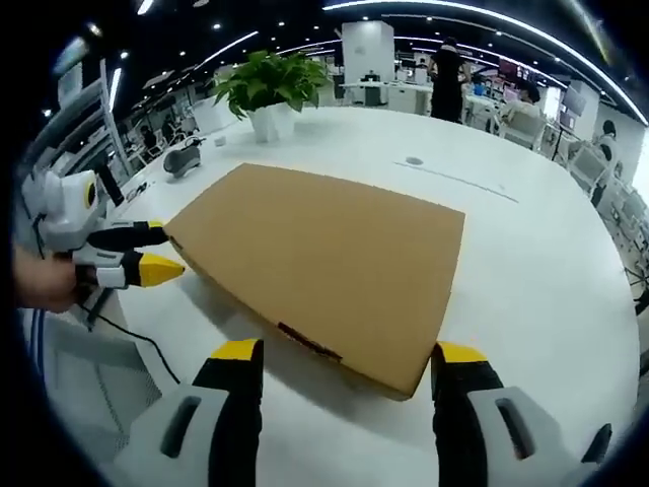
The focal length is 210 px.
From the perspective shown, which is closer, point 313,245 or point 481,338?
point 313,245

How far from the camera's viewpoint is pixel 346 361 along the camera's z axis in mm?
90

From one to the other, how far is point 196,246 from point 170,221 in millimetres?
94

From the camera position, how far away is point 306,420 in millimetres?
137

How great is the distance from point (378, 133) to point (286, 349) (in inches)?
24.61

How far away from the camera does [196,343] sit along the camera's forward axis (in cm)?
18.6

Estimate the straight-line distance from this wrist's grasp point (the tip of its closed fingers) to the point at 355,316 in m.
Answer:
0.031

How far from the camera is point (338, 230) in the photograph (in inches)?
5.82

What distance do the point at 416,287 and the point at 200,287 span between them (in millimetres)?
265

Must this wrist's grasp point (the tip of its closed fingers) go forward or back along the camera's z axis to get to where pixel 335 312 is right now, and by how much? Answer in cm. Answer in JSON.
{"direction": "back", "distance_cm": 2.0}

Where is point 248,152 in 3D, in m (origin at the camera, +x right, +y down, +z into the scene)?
(-0.284, -0.294, 0.570)

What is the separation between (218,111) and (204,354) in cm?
132.5

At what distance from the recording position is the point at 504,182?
37.6 cm

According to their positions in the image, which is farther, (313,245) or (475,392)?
(313,245)

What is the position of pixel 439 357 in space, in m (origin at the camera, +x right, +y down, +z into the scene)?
(0.048, 0.053, 0.086)

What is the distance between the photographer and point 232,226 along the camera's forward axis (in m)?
0.165

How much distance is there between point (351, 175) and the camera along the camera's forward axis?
0.399 meters

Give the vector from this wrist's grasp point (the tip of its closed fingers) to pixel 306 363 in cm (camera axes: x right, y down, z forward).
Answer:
(-4.3, 5.1, 4.7)

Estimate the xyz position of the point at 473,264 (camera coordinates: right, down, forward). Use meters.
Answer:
(0.168, 0.021, 0.235)

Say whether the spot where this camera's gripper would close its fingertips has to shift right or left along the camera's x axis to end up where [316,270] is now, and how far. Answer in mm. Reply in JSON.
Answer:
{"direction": "left", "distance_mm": 26}

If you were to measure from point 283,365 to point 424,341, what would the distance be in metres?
0.140

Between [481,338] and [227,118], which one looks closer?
[481,338]

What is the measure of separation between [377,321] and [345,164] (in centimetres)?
39.5

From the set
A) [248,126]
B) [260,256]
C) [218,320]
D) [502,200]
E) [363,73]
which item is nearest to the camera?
[260,256]

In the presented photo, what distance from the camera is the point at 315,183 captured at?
19.4 cm

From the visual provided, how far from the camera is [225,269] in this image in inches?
5.28

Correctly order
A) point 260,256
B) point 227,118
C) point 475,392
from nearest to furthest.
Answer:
point 475,392
point 260,256
point 227,118
